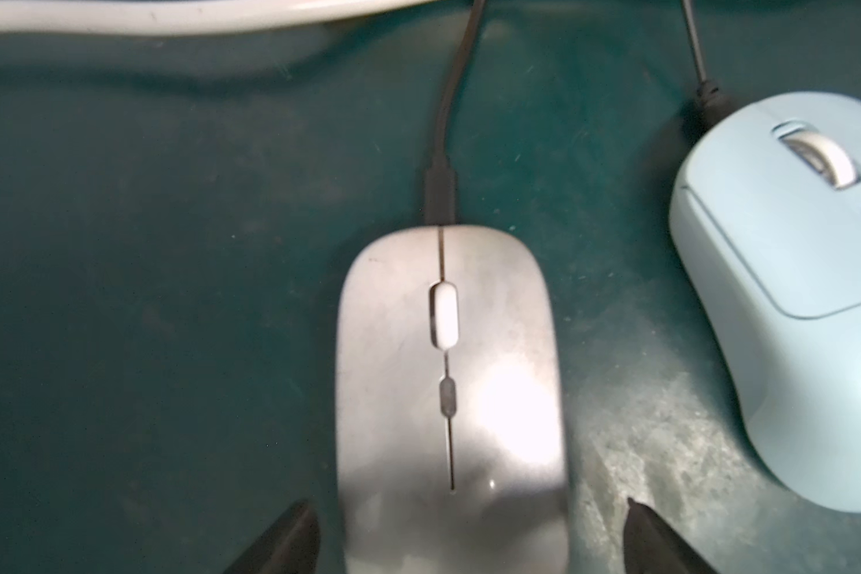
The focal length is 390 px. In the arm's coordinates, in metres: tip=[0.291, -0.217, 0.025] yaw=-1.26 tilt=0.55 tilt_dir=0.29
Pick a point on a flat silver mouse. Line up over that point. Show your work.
Flat silver mouse: pixel (447, 421)
Going straight down, the gripper lands at: (469, 527)
Error right in the image ≈ -0.006 m
Error up in the image ≈ 0.025 m
Image right, in the arm's axes = (cos(yaw), sin(yaw)) = (cos(-1.26), sin(-1.26)) = (0.306, -0.952)
Image up, in the arm's axes = (-sin(yaw), cos(yaw)) = (0.952, 0.306)
Move = error right × image right + error up × image up = -0.006 × (0.306, -0.952) + 0.025 × (0.952, 0.306) = (0.022, 0.013) m
Target = tip + move = (0.291, -0.217) + (0.022, 0.013) = (0.313, -0.204) m
Length of the move = √(0.022² + 0.013²) = 0.026 m
Lined up already (within 0.02 m)? 0.026 ≥ 0.02, so no
